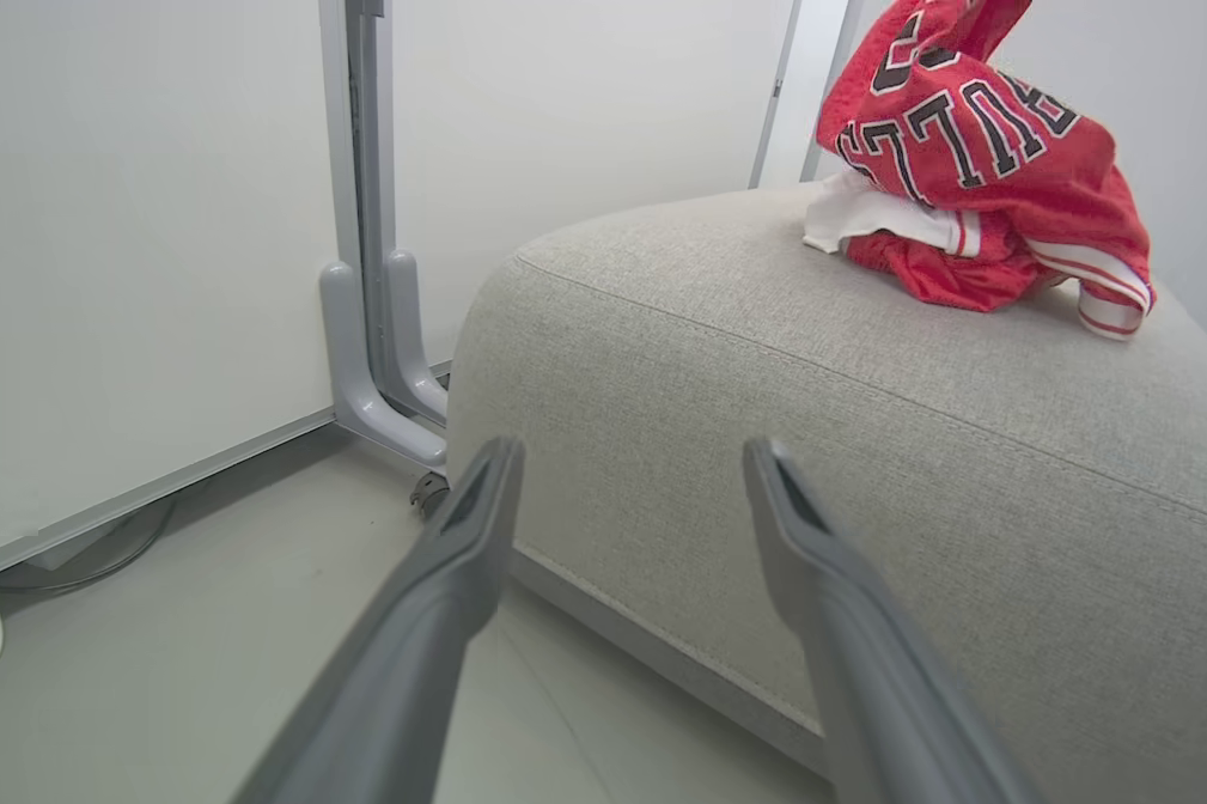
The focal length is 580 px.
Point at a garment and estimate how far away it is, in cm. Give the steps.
Location: (988, 159)
Edge pixels: (820, 119), (1124, 179)
Size in the image = sqrt((1124 - 820)^2 + (179 - 119)^2) = 310 px
True size ≈ 17.7 cm
Depth = focal length * true size / size in the image = 580 * 17.7 / 310 = 33.1 cm
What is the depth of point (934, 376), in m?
0.303
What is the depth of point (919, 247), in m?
0.355
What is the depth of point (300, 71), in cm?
49.4
